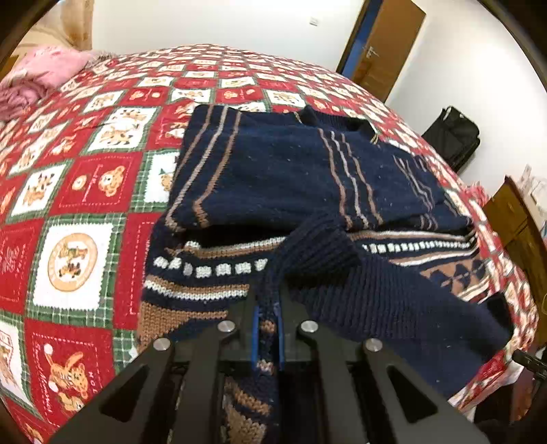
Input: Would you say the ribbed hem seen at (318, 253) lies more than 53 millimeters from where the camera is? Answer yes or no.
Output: Yes
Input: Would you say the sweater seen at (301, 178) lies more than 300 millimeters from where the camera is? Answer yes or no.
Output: No
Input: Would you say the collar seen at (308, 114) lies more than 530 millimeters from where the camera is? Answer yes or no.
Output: No
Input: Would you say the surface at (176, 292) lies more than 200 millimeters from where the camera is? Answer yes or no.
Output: No
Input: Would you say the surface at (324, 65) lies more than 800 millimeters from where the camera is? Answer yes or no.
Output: Yes
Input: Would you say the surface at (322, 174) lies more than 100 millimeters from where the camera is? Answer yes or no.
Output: Yes
